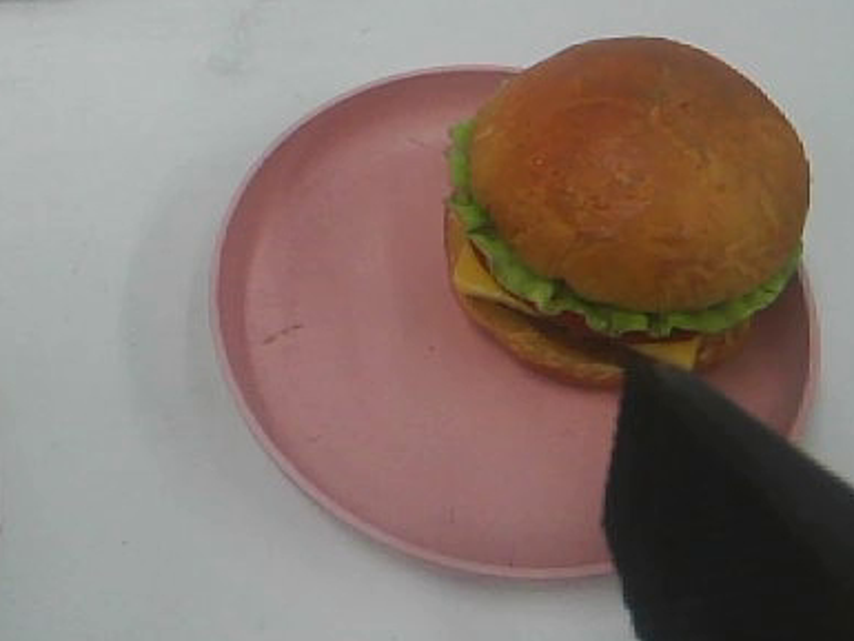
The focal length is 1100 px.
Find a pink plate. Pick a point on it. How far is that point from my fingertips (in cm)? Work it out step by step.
Where the fingertips would meet: at (300, 448), depth ≈ 12.0 cm
Pink plate: at (344, 304), depth ≈ 41.7 cm
Ahead = object depth - fingertip depth = 41.7 - 12.0 = 29.7 cm
Right of the fingertips ≈ 1.7 cm
Down from the fingertips ≈ 2.3 cm
Straight-line distance = sqrt(ahead^2 + right^2 + down^2) = sqrt(29.7^2 + 1.7^2 + 2.3^2) = 29.8 cm
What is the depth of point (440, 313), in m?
0.41
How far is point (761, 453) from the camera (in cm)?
9.6
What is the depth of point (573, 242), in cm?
34.4
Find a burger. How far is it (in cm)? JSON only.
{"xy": [628, 205], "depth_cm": 33.8}
